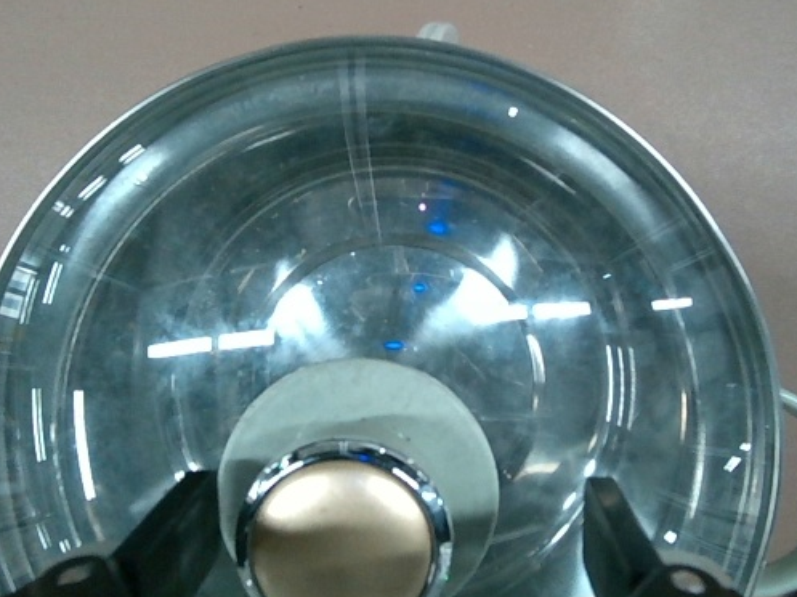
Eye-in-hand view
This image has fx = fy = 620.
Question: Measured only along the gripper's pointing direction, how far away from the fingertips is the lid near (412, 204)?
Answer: 33 millimeters

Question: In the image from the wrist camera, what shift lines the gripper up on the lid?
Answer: right by 2 millimeters, up by 81 millimeters

